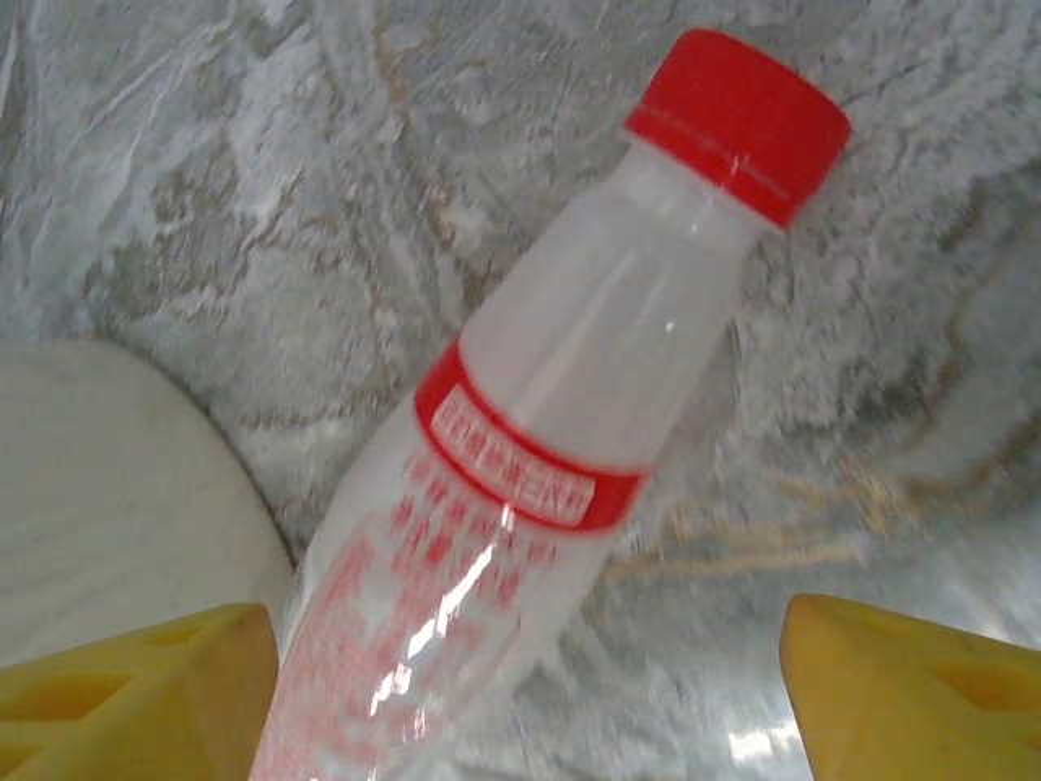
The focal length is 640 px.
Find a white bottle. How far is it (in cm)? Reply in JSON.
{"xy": [467, 532], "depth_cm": 10.5}
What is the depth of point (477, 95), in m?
0.14
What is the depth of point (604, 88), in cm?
12.2
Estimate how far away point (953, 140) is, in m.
0.10
